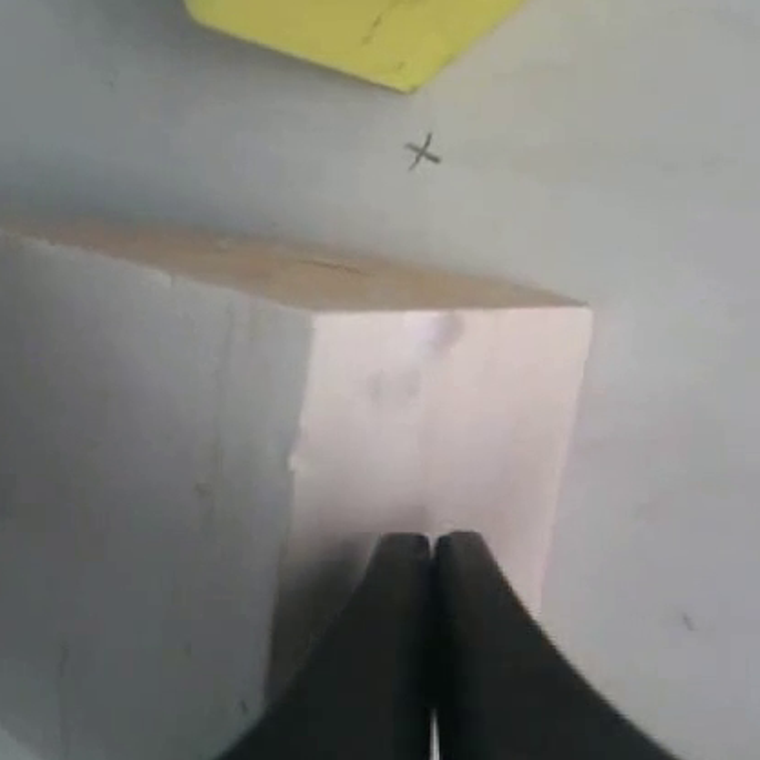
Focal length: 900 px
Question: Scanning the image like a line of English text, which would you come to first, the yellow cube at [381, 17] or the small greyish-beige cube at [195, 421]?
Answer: the small greyish-beige cube

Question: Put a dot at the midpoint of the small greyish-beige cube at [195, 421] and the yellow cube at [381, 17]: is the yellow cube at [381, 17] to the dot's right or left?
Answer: right

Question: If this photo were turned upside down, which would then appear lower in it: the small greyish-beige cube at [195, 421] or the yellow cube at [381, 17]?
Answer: the yellow cube

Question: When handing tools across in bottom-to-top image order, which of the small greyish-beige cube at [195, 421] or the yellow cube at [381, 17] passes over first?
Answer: the small greyish-beige cube

